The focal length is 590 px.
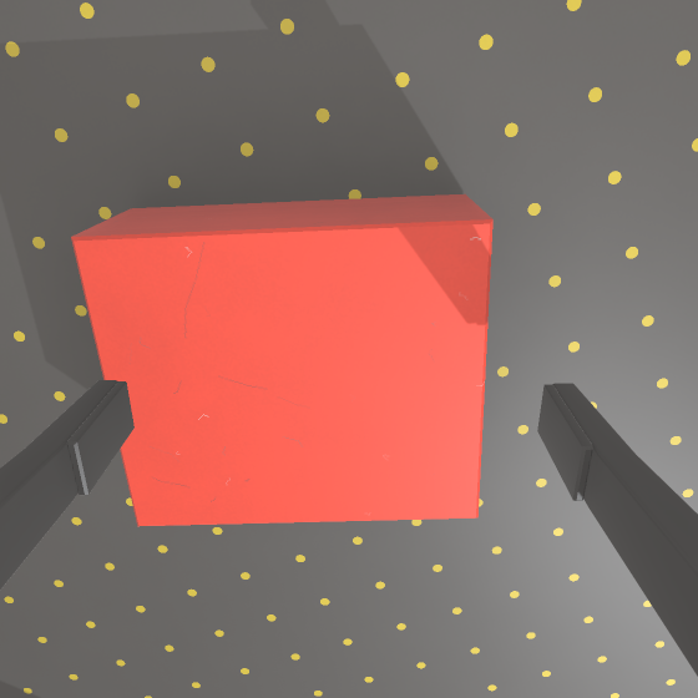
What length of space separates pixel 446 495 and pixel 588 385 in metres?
0.07

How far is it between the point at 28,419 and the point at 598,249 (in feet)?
0.63

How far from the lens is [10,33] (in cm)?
15.4

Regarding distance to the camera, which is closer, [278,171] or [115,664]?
[278,171]

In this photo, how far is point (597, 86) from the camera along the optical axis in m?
0.16

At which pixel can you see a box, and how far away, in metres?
(296, 357), 0.145 metres

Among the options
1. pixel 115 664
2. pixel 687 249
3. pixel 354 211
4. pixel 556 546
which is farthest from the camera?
pixel 115 664

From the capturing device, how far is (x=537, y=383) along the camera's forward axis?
0.19 metres

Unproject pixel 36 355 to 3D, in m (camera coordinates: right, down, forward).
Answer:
(-0.101, 0.002, 0.190)

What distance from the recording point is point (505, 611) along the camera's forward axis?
0.23 meters

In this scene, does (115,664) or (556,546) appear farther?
(115,664)

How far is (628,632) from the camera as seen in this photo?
23.3 centimetres

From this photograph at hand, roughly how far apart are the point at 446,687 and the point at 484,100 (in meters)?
0.23

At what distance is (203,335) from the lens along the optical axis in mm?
143

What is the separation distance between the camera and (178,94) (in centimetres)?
15.9

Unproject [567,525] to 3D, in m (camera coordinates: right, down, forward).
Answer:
(0.079, 0.064, 0.213)

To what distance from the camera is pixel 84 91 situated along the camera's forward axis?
15.9 cm

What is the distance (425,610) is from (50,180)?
0.654 ft
